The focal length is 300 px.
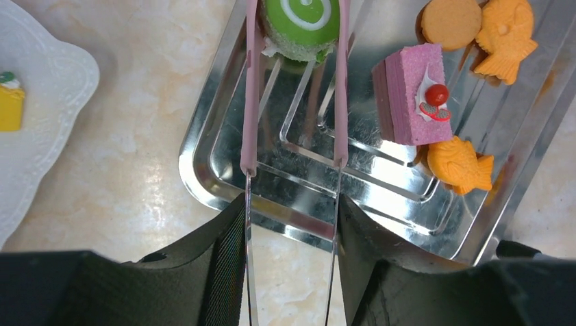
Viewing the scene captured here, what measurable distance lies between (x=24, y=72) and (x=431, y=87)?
0.907ft

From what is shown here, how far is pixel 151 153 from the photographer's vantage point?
22.9 centimetres

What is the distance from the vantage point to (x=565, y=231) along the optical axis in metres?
0.25

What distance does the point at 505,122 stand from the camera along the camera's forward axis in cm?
23.2

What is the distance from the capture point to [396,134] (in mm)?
225

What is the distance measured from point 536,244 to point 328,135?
0.20 meters

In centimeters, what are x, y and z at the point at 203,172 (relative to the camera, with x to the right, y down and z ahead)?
(-6.4, 0.7, 22.7)

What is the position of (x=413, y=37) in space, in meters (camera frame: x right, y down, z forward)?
(0.096, -0.096, 0.222)

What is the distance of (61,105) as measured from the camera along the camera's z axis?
0.21m

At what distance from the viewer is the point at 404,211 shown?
0.24 m

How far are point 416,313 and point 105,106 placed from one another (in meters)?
0.24

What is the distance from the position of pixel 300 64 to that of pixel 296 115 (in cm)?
3.8

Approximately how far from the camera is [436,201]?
239mm

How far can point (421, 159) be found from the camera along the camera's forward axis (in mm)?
234

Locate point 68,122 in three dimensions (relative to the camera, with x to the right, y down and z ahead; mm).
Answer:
(-152, -28, 206)

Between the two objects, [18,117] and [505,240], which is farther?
[505,240]

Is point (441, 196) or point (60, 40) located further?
point (441, 196)

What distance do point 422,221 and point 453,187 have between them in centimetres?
3.6

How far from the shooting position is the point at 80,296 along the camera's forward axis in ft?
0.11

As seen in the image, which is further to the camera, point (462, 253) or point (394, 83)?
point (462, 253)

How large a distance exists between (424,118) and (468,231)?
0.381ft
